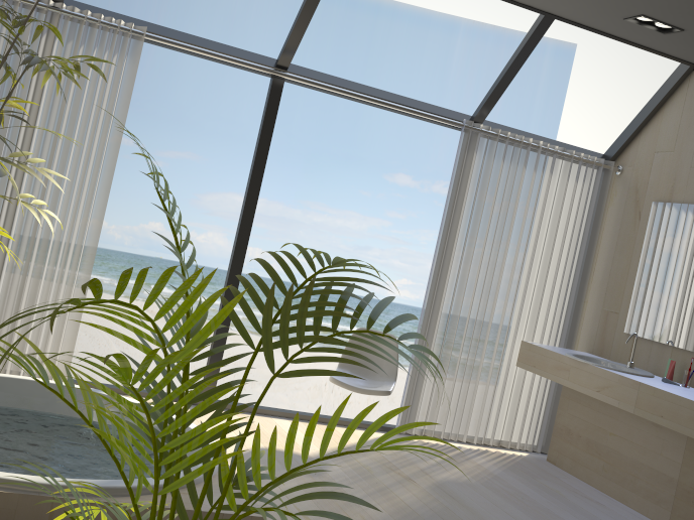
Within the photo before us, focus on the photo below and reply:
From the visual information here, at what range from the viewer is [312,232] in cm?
1600

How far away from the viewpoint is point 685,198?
555 cm

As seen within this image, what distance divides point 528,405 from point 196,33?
1109 centimetres

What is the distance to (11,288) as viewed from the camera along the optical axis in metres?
4.88

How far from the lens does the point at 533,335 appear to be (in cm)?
607

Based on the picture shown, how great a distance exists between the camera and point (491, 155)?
584 cm

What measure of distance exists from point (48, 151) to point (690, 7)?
3531mm

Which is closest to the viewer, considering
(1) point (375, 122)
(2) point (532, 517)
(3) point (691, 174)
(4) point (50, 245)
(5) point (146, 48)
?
(2) point (532, 517)

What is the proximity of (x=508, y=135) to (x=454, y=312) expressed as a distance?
1.22m

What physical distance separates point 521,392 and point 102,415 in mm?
4710

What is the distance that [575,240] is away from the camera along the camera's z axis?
6.13m

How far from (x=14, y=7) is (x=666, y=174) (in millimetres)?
4059

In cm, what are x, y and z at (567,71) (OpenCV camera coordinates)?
(403, -346, 1618)

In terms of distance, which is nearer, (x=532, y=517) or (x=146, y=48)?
(x=532, y=517)

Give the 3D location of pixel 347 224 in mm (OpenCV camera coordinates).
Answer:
(9, -649, 16081)

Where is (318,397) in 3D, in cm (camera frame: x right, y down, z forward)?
(-52, 247, 1618)

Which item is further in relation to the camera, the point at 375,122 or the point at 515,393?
the point at 375,122

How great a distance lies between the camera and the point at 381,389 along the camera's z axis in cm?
510

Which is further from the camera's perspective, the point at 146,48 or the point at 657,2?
the point at 146,48

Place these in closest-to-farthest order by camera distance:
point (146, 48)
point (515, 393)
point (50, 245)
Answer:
point (50, 245)
point (515, 393)
point (146, 48)

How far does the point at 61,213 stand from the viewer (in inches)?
196

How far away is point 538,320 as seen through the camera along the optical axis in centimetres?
612

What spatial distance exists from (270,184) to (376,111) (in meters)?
2.33
